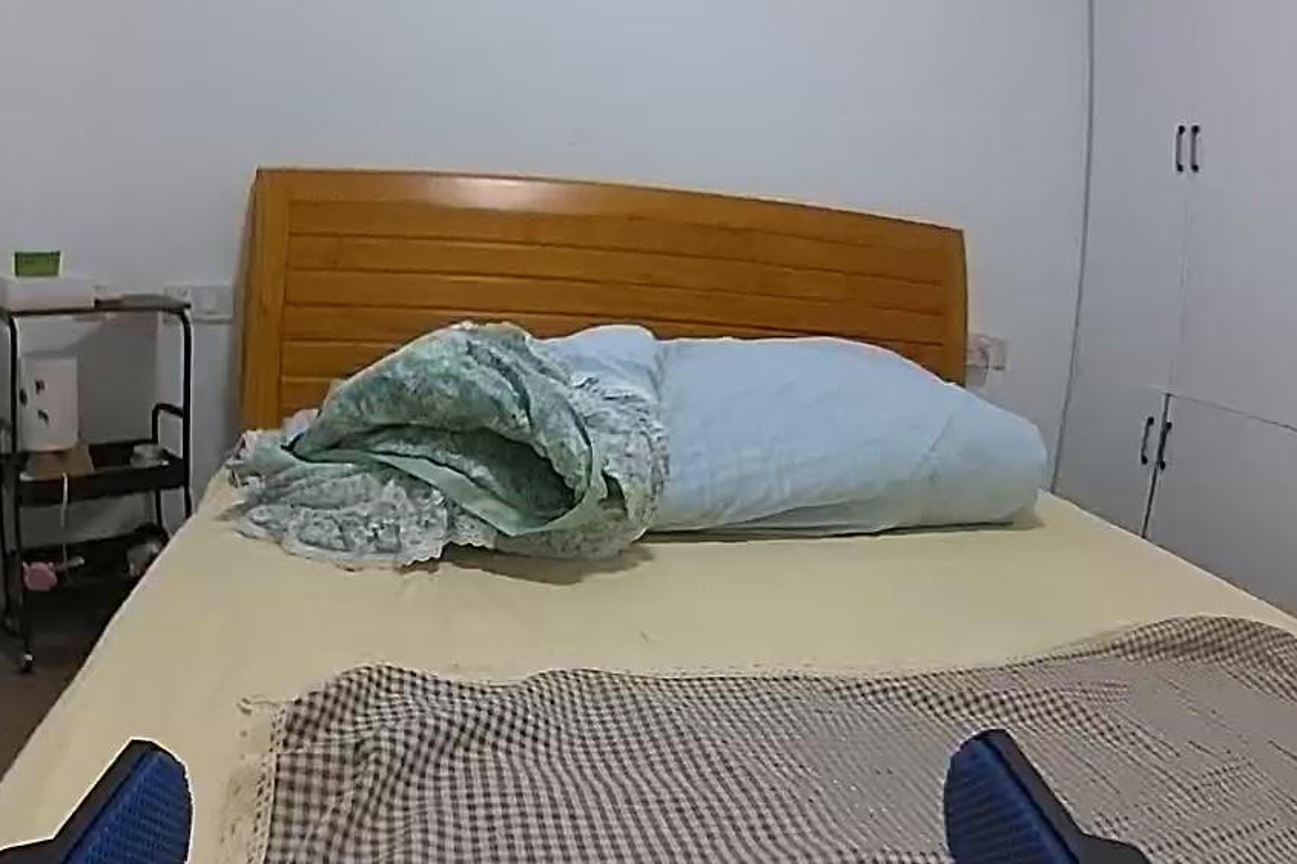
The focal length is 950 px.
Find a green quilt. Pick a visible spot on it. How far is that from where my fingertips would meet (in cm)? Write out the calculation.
Where the fingertips would meet: at (560, 730), depth ~ 13.1 cm
Green quilt: at (461, 439), depth ~ 126.7 cm
Ahead = object depth - fingertip depth = 126.7 - 13.1 = 113.6 cm
Right of the fingertips ~ -13.5 cm
Down from the fingertips ~ -9.5 cm
Total distance = sqrt(ahead**2 + right**2 + down**2) = sqrt(113.6**2 + (-13.5)**2 + (-9.5)**2) = 114.8 cm
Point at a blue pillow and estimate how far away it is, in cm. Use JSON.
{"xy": [785, 432], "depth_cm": 153.1}
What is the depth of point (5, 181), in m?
1.68
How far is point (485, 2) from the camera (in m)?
1.93
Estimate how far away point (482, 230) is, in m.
1.99
